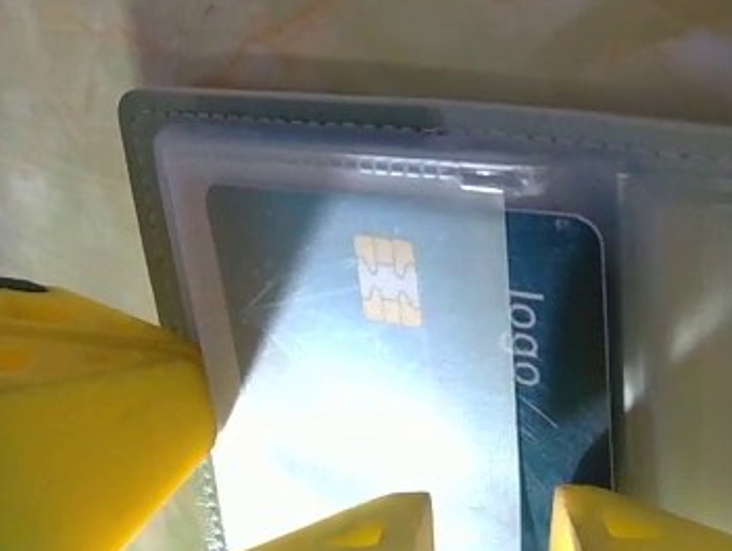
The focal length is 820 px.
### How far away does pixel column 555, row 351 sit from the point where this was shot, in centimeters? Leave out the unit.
8.9

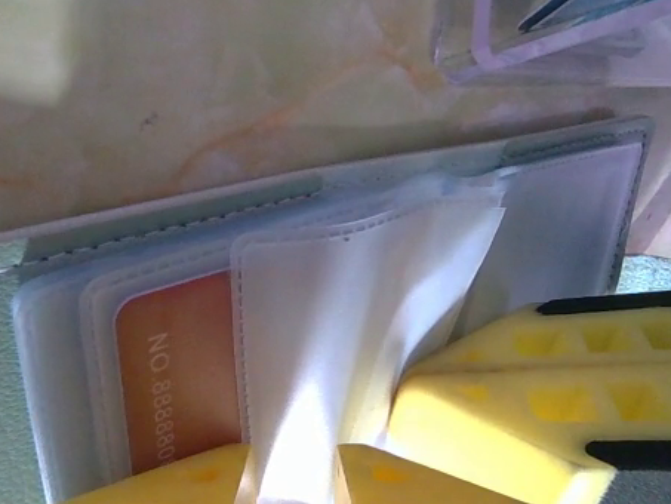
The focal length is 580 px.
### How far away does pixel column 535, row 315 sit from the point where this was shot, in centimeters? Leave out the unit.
12.8

